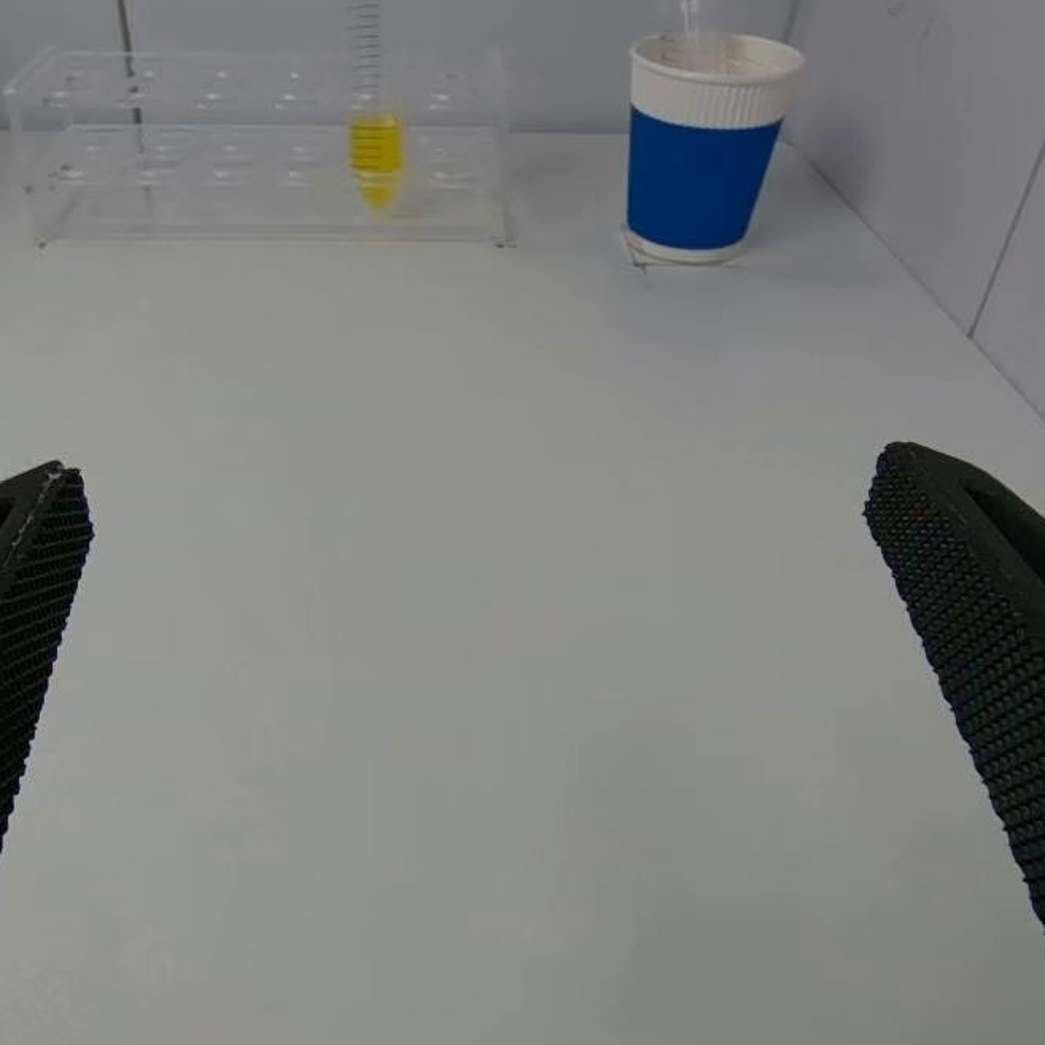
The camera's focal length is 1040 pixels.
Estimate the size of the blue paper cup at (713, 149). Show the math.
Physical size ≈ 11.0 cm
Edge pixels: (710, 262), (718, 33)
Size in the image = √((718 - 710)² + (262 - 33)²) = 229 px
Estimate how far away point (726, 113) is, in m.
0.448
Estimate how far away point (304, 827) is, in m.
0.249
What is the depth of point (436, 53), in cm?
63.9
